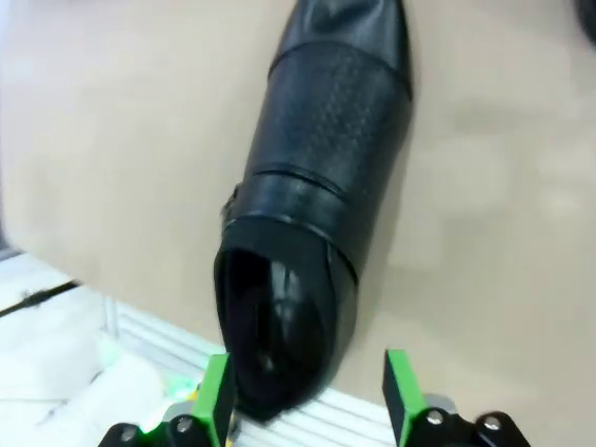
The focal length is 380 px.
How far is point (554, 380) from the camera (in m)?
0.216
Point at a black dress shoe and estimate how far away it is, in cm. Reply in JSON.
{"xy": [299, 215], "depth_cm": 16.3}
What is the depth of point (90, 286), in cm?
38.5
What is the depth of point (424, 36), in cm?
18.8
